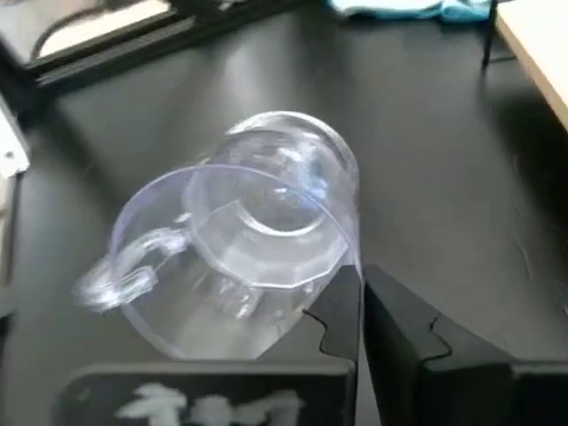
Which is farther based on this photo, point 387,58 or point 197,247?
point 387,58

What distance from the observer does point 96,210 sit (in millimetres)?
314

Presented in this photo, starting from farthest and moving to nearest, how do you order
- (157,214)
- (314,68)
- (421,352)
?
(314,68) > (157,214) > (421,352)

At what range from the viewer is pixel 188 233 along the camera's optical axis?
147 millimetres

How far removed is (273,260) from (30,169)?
0.31 m

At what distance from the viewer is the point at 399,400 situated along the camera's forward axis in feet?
0.22

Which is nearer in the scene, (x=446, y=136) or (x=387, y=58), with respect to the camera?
(x=446, y=136)

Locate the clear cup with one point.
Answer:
(251, 241)

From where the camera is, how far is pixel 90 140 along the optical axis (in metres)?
0.38

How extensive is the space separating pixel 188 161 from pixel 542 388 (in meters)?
0.31

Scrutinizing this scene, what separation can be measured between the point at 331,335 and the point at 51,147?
1.307 feet

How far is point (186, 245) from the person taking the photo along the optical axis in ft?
0.48

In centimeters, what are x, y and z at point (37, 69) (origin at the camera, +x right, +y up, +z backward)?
(-27.0, 15.8, -45.0)

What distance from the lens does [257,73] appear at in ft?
1.26

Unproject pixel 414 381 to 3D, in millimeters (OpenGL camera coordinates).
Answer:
(21, -27, -60)

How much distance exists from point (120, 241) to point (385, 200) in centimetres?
17.4

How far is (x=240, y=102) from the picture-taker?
0.36 meters

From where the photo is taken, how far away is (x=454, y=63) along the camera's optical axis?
32.6cm
